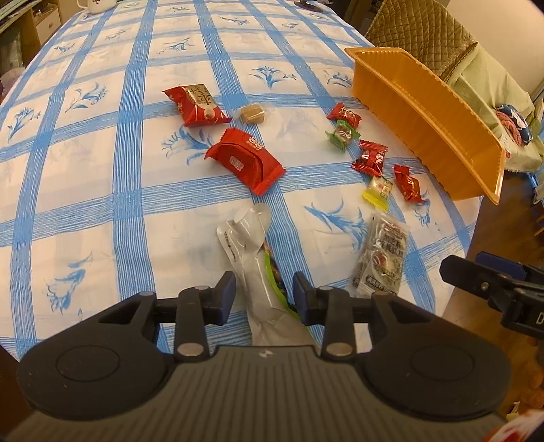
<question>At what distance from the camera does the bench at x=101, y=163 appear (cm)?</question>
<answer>19.6</answer>
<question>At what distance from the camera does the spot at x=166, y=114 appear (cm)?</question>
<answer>23.6</answer>
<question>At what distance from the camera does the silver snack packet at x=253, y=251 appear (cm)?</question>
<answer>16.1</answer>
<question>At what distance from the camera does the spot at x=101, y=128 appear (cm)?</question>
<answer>21.4</answer>
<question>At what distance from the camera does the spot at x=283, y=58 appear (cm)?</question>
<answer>33.3</answer>
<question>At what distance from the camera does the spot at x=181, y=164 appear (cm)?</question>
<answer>21.1</answer>
